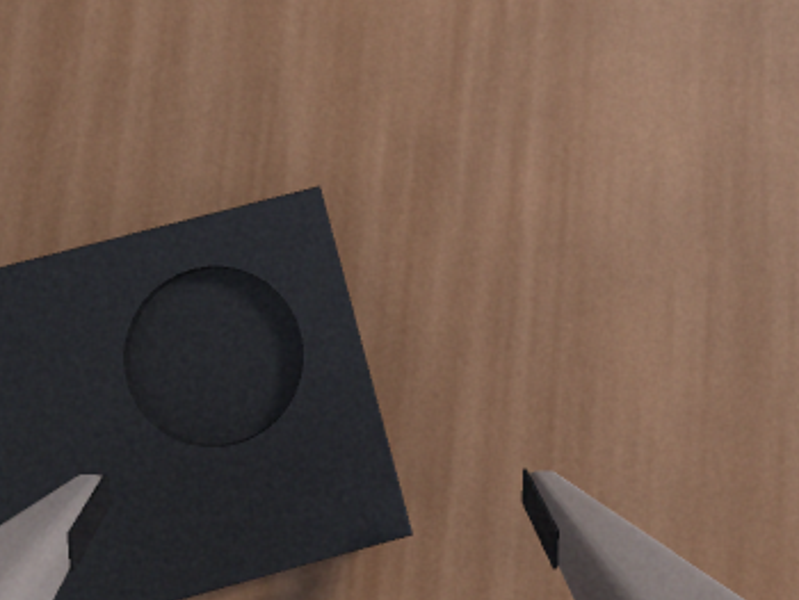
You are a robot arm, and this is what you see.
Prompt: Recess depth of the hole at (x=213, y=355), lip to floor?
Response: 0.5 centimetres

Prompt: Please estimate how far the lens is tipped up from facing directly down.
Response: 7°

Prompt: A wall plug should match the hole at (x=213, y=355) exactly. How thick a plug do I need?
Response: 3.6 centimetres

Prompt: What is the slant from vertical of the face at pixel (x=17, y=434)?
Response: 90°

